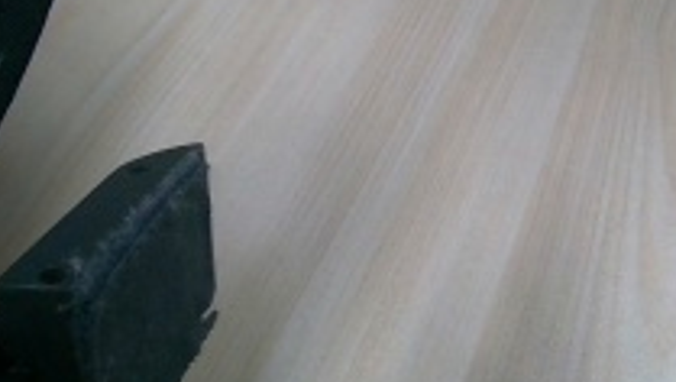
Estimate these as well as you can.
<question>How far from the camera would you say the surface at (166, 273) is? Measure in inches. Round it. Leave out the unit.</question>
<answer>3</answer>
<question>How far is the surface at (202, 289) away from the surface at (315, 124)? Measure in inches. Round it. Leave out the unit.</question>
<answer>4</answer>
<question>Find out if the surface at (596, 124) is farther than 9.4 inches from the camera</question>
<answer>No.</answer>
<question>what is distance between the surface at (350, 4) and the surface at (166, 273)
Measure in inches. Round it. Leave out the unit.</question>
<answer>6</answer>
